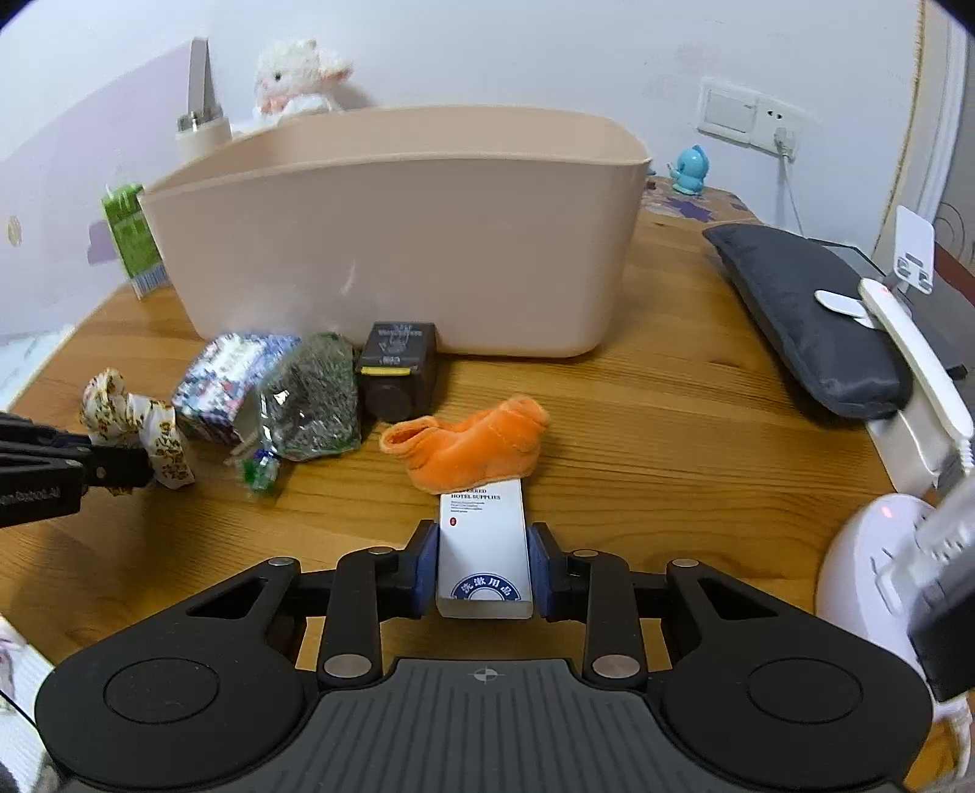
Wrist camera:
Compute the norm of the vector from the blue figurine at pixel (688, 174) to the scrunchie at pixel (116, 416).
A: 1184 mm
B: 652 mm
B
